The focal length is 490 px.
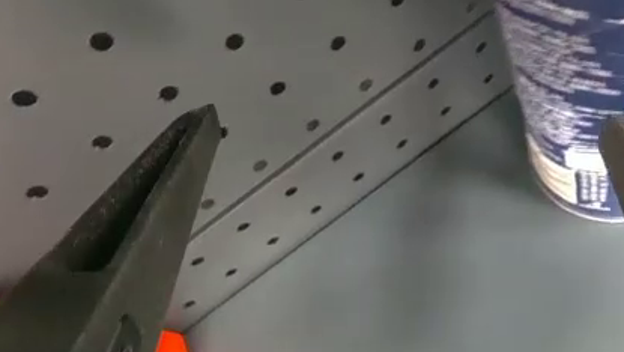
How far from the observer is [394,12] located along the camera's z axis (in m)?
0.162

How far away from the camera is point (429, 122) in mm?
214

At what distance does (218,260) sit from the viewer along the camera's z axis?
8.72 inches

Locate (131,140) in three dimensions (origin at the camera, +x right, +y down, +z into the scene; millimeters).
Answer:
(-54, -11, 157)

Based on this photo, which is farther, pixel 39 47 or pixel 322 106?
pixel 322 106

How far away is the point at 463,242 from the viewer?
0.682 feet

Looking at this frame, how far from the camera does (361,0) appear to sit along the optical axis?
0.153 meters

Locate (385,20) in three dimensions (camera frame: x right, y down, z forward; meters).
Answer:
(0.025, -0.052, 0.162)

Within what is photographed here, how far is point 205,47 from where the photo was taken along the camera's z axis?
144 mm

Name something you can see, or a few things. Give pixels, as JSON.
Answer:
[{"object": "back can", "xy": [611, 30]}]

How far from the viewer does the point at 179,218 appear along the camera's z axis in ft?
0.356

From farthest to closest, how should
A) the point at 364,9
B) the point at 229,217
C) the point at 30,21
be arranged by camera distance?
the point at 229,217, the point at 364,9, the point at 30,21

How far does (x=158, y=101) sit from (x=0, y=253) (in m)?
0.072

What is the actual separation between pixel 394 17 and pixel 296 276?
0.128 m

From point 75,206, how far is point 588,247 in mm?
185

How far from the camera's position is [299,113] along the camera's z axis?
0.177 m

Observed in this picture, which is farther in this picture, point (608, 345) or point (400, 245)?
point (400, 245)

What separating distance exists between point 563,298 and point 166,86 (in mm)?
159
